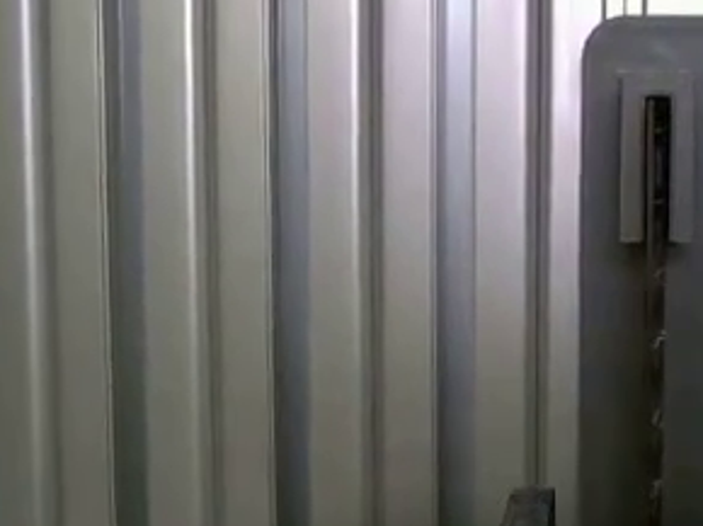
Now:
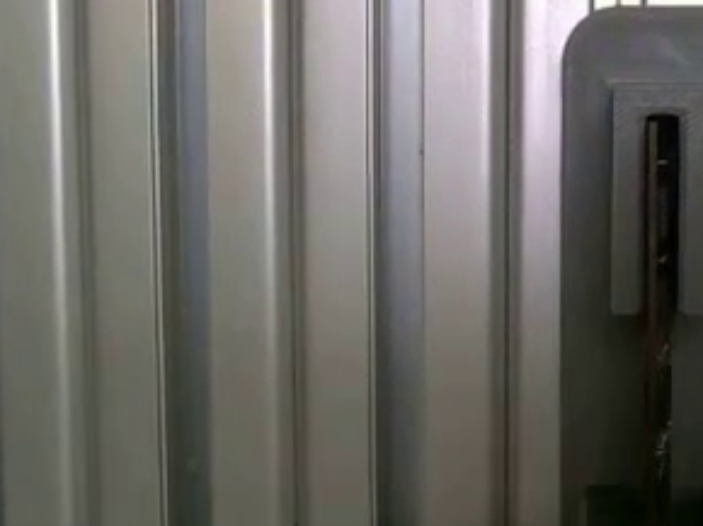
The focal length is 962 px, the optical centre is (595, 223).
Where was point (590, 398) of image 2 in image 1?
[604, 314]
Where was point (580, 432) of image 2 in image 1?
[596, 340]
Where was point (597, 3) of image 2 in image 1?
[608, 14]
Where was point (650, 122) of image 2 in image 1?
[649, 101]
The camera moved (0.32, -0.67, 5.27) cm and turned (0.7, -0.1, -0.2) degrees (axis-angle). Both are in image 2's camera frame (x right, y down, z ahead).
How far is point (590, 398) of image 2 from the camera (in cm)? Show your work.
Match in image 1: (604, 314)
Lens distortion: small
Without the rotation = (604, 314) rotated by (-0.7, 0.1, 0.2) degrees = (605, 326)
Parallax in y = 326 - 398 = -72 px
Pixels from centre = 326 - 223 = 103 px
Depth = (focal length · move down - pixels from centre · move ahead) / parallax = (962 · (-0.67) - 103 · 5.27) / (-72) = (-644.54 - 542.81) / (-72) = -1187.35 / (-72) = 16.5 cm
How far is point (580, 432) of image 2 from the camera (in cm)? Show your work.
Match in image 1: (596, 340)
Lens distortion: small
Without the rotation = (596, 340) rotated by (-0.7, 0.1, 0.2) degrees = (597, 352)
Parallax in y = 352 - 432 = -80 px
Pixels from centre = 352 - 223 = 129 px
Depth = (focal length · move down - pixels from centre · move ahead) / parallax = (962 · (-0.67) - 129 · 5.27) / (-80) = (-644.54 - 679.83) / (-80) = -1324.37 / (-80) = 16.6 cm
